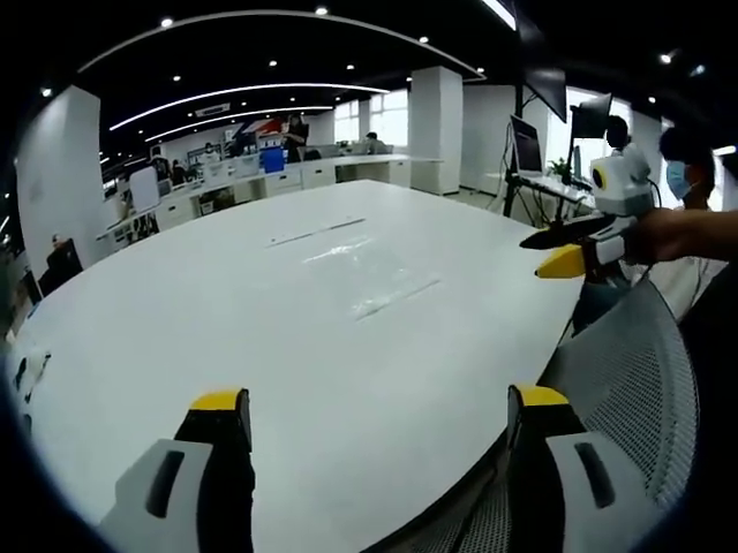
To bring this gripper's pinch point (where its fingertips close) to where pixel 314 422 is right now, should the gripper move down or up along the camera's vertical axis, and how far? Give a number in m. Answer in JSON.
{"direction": "down", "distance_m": 0.090}

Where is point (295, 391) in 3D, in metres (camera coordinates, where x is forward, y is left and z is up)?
(0.233, 0.086, -0.121)

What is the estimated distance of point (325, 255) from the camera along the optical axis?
0.51 meters

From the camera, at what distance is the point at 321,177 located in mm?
2408

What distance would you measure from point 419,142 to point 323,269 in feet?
14.39

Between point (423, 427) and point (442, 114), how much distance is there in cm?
449.6

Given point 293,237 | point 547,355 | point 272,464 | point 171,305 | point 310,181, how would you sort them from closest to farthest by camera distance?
point 272,464 < point 547,355 < point 171,305 < point 293,237 < point 310,181

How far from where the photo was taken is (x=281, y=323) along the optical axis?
0.33m

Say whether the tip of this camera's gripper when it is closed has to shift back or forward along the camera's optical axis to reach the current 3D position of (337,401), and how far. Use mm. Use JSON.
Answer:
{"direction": "forward", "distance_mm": 101}

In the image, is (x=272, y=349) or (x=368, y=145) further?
(x=368, y=145)

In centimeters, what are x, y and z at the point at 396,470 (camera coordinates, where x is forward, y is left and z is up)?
(16.2, -1.8, -16.6)

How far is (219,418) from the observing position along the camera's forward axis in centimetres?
6.7

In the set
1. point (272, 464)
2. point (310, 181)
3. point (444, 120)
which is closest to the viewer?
point (272, 464)

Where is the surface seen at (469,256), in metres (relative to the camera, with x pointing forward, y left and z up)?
(0.506, -0.206, 0.048)

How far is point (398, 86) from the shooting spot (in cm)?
422.9

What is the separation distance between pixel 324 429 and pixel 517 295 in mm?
367

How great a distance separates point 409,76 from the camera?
3623 mm

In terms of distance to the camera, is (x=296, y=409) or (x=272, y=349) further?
(x=272, y=349)

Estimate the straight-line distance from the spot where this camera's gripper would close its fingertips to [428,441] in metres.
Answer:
0.13

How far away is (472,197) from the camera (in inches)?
161.06

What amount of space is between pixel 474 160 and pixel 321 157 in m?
3.01

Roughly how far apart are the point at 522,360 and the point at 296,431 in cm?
27.6

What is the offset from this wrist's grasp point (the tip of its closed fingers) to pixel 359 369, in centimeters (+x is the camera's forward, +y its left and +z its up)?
(13.9, 1.6, -5.3)

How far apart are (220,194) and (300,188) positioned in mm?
2449

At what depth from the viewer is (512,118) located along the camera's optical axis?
668 millimetres

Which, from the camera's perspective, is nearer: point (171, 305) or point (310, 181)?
point (171, 305)

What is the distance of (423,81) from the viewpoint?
3.31 m
